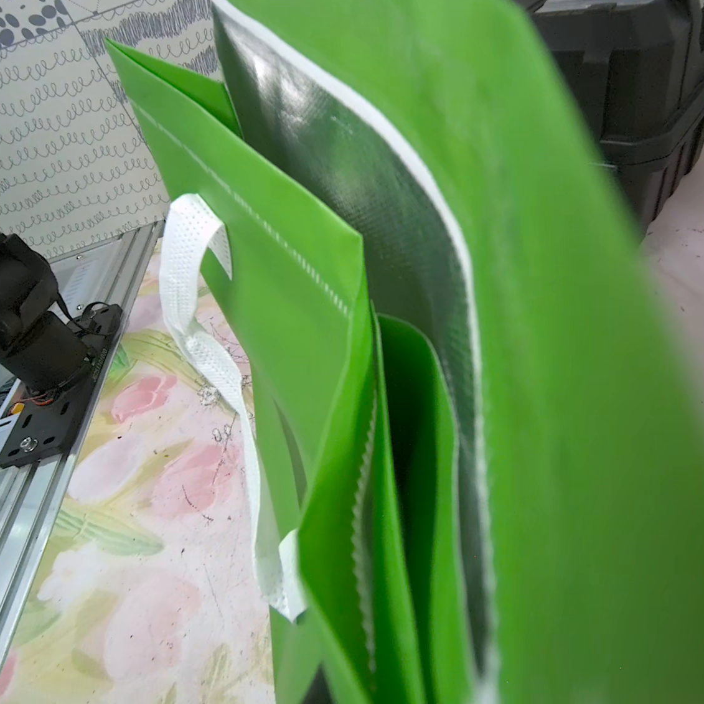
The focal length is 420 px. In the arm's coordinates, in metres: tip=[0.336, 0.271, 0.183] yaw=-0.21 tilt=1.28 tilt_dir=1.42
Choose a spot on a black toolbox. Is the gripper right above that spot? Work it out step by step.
Black toolbox: pixel (648, 48)
Where the gripper would land: (450, 687)
Error right in the image ≈ 0.167 m
Error up in the image ≈ 0.268 m
Image right, in the arm's axes = (cos(yaw), sin(yaw)) = (cos(-0.21), sin(-0.21)) = (0.978, -0.208)
Image up, in the arm's axes = (-sin(yaw), cos(yaw)) = (0.208, 0.978)
Move = error right · image right + error up · image up = 0.167 · (0.978, -0.208) + 0.268 · (0.208, 0.978) = (0.219, 0.227) m
New position = tip + move = (0.336, 0.271) + (0.219, 0.227) = (0.555, 0.498) m
Distance to move = √(0.219² + 0.227²) = 0.315 m
Lined up (within 0.02 m)? 0.315 ≥ 0.02, so no
